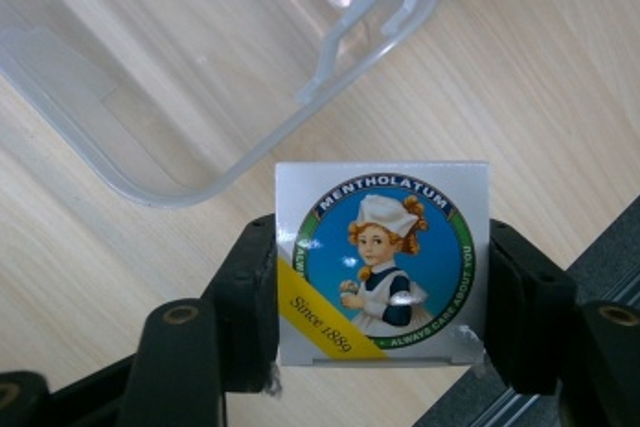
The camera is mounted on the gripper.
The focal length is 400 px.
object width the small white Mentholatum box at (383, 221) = 4 cm.
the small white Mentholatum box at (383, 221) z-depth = 8 cm.
